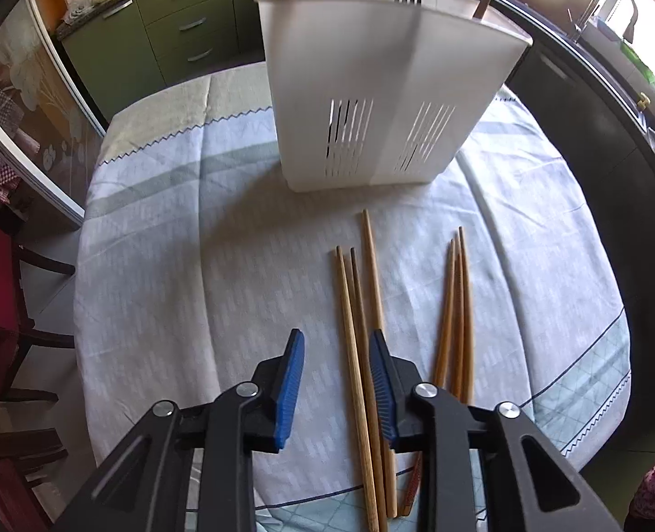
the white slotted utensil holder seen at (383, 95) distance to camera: 0.129 metres
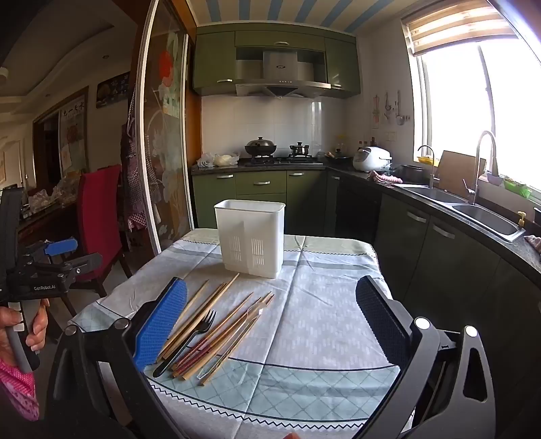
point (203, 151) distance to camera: 2.224 metres
